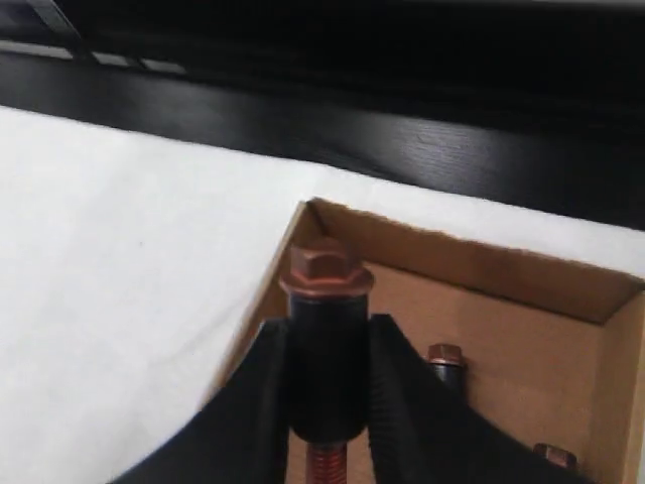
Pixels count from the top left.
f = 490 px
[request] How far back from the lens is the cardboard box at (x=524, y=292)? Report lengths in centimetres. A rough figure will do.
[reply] 22 centimetres
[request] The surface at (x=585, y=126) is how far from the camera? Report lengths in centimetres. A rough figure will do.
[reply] 27 centimetres
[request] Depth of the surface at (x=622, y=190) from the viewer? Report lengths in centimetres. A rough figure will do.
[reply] 24 centimetres
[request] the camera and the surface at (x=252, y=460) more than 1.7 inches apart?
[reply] Yes
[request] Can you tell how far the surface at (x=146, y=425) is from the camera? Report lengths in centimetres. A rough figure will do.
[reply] 22 centimetres
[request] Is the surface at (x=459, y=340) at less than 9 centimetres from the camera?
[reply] No
